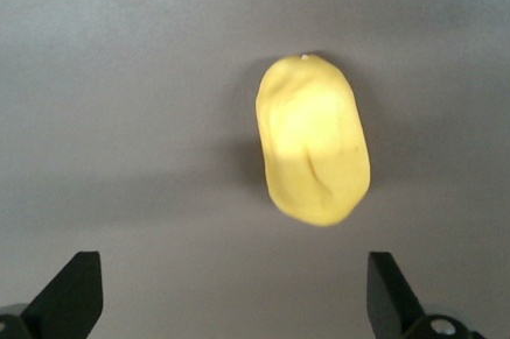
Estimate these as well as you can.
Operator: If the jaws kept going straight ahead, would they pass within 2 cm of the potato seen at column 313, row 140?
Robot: no
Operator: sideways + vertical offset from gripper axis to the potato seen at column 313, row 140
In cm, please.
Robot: right 3 cm, up 4 cm
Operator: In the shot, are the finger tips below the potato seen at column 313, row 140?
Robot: yes
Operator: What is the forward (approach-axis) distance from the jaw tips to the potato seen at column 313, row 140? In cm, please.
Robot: 5 cm
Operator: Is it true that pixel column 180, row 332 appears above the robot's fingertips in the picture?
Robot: no
